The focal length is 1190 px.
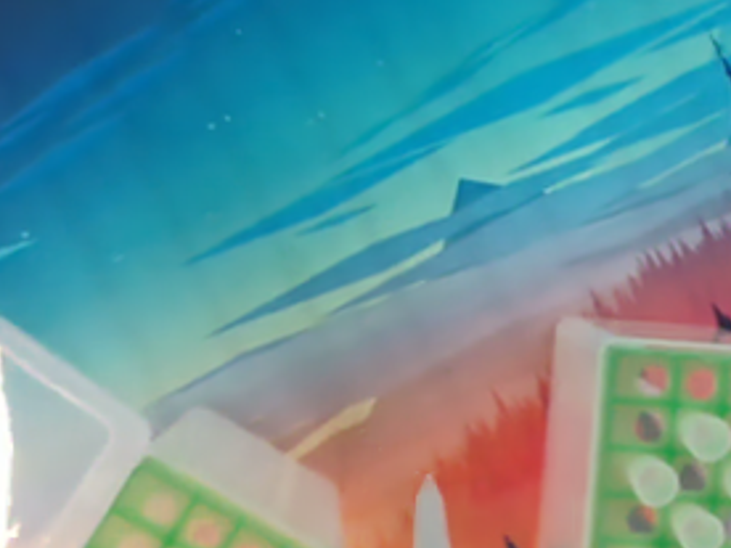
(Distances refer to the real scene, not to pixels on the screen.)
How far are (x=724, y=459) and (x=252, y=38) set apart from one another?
282mm

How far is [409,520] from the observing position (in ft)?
1.846

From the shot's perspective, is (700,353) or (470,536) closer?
(700,353)

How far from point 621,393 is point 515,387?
0.445ft

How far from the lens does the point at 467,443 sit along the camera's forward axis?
0.563m

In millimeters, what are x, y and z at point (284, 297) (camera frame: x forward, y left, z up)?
(558, 37, -11)

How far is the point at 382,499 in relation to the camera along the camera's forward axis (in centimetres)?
56.3

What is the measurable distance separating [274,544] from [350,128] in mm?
206

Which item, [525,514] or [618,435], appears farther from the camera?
[525,514]

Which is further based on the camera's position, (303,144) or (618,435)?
(303,144)

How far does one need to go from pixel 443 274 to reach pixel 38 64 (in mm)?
206

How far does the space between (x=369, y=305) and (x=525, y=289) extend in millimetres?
74

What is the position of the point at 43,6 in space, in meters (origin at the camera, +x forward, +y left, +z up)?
(0.550, 0.144, 0.120)

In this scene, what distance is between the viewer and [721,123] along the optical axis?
1.811 ft

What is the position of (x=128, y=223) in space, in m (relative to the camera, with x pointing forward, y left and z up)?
(0.556, 0.108, 0.023)

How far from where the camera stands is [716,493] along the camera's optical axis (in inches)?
16.57

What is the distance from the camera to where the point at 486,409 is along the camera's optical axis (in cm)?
56.2

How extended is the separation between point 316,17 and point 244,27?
3.3 cm

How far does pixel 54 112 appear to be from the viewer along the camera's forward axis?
0.553 m

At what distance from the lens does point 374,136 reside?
21.79 inches

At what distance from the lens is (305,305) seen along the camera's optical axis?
0.559m
